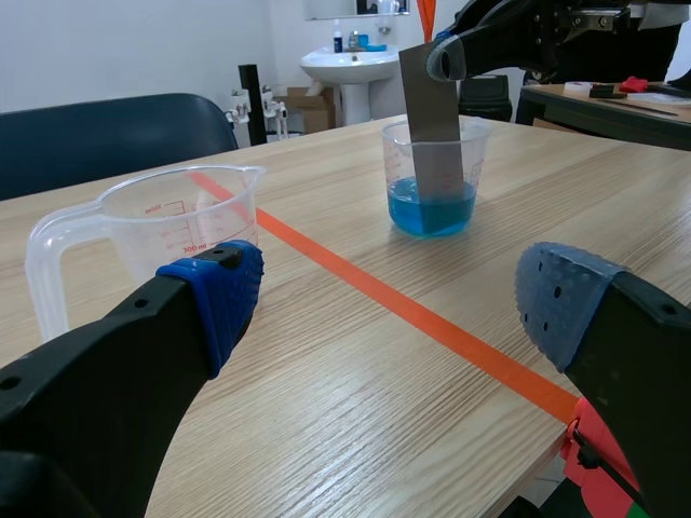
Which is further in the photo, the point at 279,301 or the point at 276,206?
the point at 276,206

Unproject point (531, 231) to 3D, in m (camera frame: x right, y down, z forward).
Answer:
(0.164, -0.032, 0.380)

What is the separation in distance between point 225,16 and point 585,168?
2.24 metres

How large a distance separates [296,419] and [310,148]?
1.718ft

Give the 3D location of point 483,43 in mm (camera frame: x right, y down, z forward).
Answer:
(94, -157, 296)

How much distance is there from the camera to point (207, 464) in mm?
188

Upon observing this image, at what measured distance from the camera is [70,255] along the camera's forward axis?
37.4 centimetres

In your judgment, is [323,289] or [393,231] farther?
[393,231]

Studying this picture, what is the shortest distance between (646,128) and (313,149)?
2.110 ft

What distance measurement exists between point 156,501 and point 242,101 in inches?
81.67

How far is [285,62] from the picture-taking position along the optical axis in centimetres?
256.9

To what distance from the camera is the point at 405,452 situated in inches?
7.47

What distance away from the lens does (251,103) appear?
2.00 m

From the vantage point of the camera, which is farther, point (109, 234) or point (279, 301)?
point (279, 301)

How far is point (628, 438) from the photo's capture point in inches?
3.53

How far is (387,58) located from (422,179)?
2.60 meters

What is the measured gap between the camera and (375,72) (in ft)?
8.55

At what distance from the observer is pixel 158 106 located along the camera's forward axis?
27.17 inches

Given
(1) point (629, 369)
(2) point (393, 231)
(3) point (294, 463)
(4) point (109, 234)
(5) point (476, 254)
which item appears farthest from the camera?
(2) point (393, 231)

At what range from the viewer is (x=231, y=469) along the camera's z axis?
0.609 feet

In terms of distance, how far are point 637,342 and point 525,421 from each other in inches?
5.33

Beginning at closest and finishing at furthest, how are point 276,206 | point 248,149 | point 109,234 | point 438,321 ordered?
point 109,234 → point 438,321 → point 276,206 → point 248,149

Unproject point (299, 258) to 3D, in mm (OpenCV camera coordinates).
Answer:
(-41, -7, 352)
